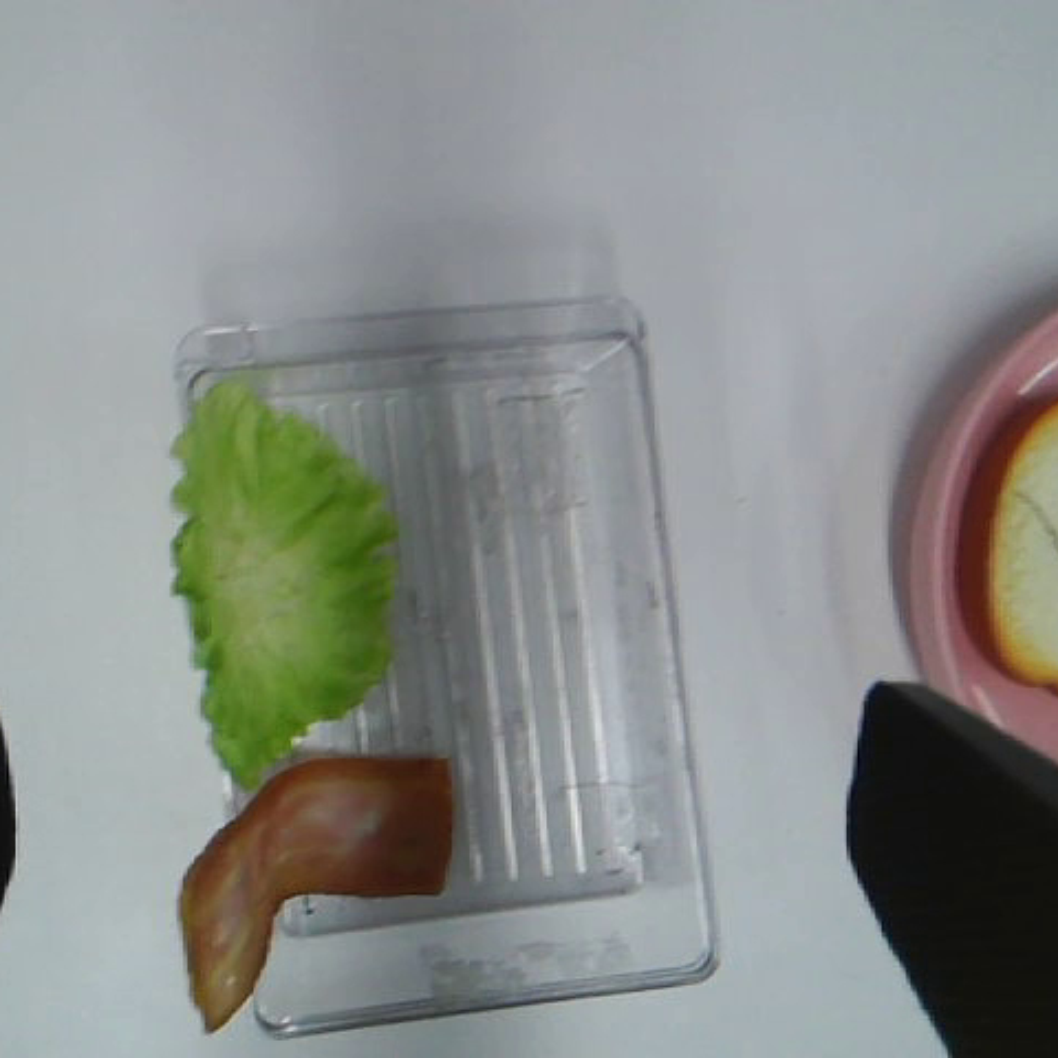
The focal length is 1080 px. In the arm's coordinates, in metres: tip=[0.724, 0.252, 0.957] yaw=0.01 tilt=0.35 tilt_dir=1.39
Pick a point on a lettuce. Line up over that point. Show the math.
Lettuce: pixel (285, 567)
Going straight down, the gripper lands at: (365, 566)
Error right in the image ≈ -0.025 m
Error up in the image ≈ -0.001 m
Image right, in the arm's axes = (cos(yaw), sin(yaw)) = (cos(0.01), sin(0.01)) = (1.000, 0.010)
Image up, in the arm's axes = (-sin(yaw), cos(yaw)) = (-0.010, 1.000)
Move = error right × image right + error up × image up = -0.025 × (1.000, 0.010) + (-0.001) × (-0.010, 1.000) = (-0.025, -0.001) m
Goal = tip + move = (0.724, 0.252) + (-0.025, -0.001) = (0.699, 0.251) m
Length of the move = √((-0.025)² + (-0.001)²) = 0.025 m
Lined up before the move (within 0.02 m)? 0.025 ≥ 0.02, so no
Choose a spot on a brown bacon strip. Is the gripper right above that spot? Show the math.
Brown bacon strip: pixel (342, 825)
Going straight down, the gripper lands at: (365, 566)
Error right in the image ≈ -0.006 m
Error up in the image ≈ -0.081 m
Image right, in the arm's axes = (cos(yaw), sin(yaw)) = (cos(0.01), sin(0.01)) = (1.000, 0.010)
Image up, in the arm's axes = (-sin(yaw), cos(yaw)) = (-0.010, 1.000)
Move = error right × image right + error up × image up = -0.006 × (1.000, 0.010) + (-0.081) × (-0.010, 1.000) = (-0.005, -0.081) m
Goal = tip + move = (0.724, 0.252) + (-0.005, -0.081) = (0.719, 0.171) m
Length of the move = √((-0.005)² + (-0.081)²) = 0.081 m
Lined up (within 0.02 m)? 0.081 ≥ 0.02, so no
